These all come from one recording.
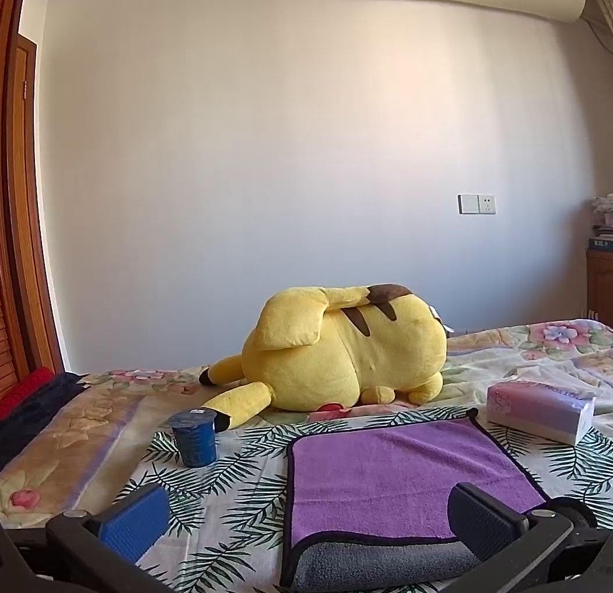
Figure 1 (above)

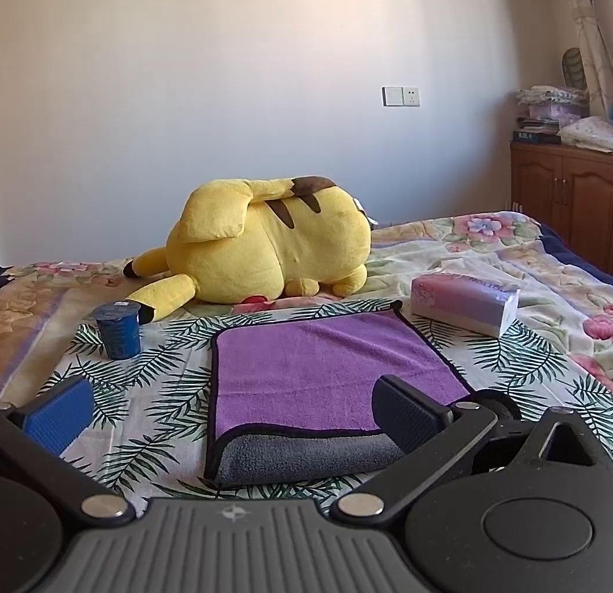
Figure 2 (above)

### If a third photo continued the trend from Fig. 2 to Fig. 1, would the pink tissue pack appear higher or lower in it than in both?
lower

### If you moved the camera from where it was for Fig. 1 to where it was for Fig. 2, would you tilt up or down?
down

